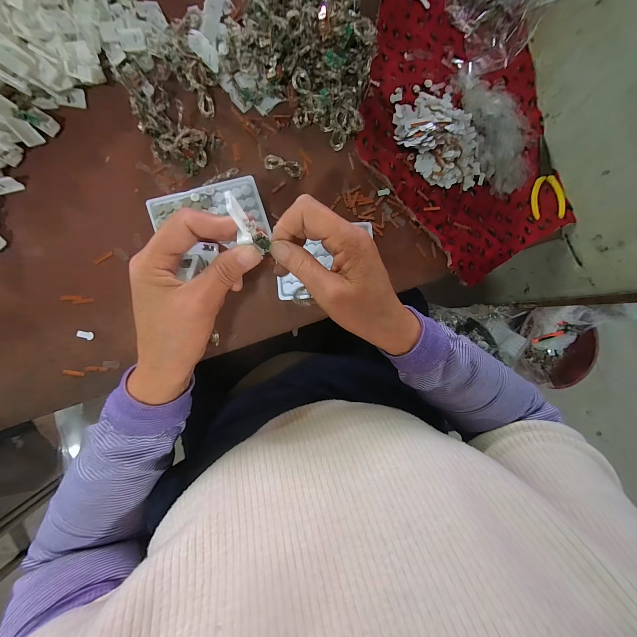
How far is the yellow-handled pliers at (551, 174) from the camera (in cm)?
39.1
